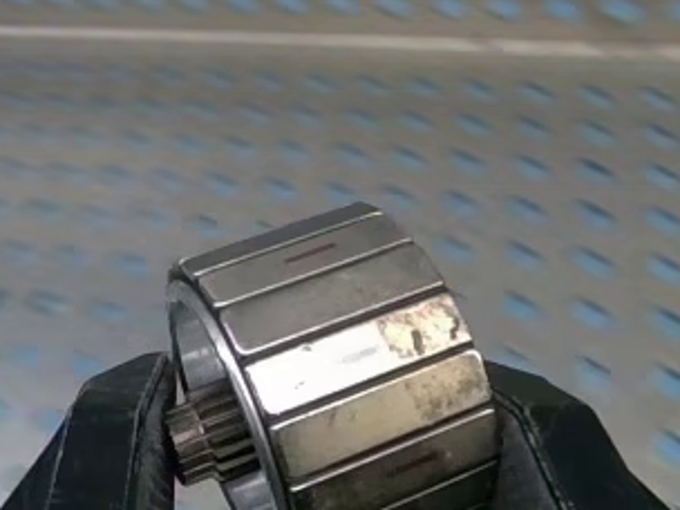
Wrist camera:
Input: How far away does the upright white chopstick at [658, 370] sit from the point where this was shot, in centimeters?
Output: Not in frame.
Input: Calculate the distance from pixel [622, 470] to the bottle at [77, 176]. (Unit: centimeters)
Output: Not visible.
Input: Quick one: depth of pixel [459, 244], in centimeters?
Output: 20.0 centimetres.
Input: At which pixel can you see a roller, and how far away, in centimeters?
Output: [336, 379], 8.0 centimetres
